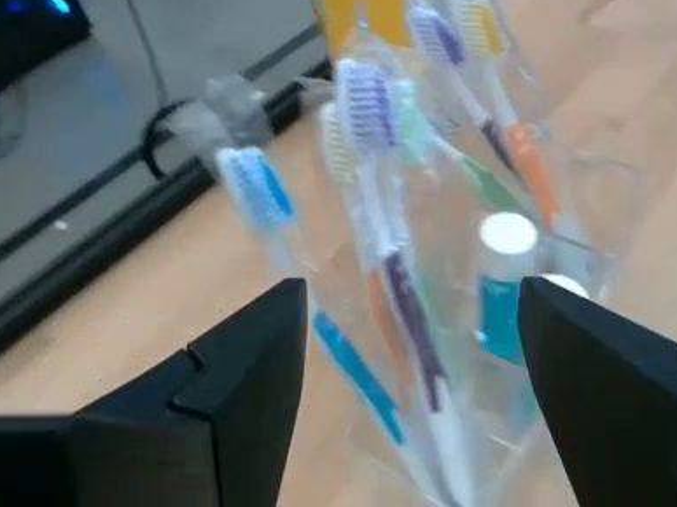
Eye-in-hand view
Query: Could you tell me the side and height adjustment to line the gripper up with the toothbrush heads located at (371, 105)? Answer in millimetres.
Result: Jog 6 mm left and 23 mm up.
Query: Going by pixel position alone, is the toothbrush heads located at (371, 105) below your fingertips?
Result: No.
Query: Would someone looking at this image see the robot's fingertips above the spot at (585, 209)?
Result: No.
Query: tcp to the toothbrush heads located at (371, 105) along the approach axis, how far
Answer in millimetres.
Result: Around 74 mm forward.
